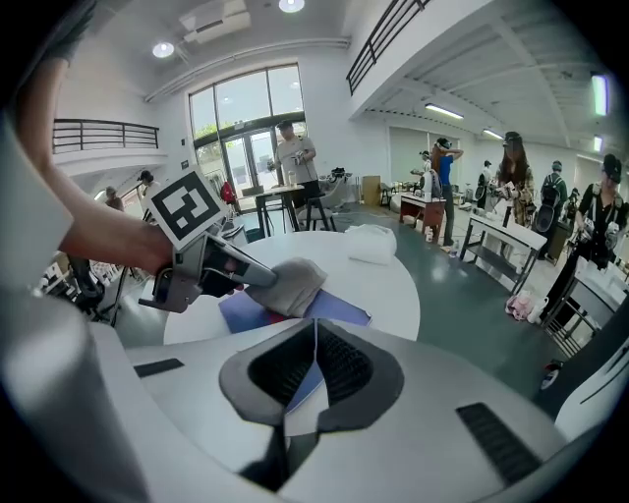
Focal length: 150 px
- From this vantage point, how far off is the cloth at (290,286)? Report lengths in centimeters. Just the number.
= 22.3
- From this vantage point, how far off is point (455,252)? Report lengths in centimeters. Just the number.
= 120.3
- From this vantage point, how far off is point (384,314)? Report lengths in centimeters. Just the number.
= 18.6
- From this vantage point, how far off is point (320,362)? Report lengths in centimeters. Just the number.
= 9.5
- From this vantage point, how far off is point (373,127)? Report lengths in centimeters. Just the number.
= 315.6
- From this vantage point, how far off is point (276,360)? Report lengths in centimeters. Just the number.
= 6.7
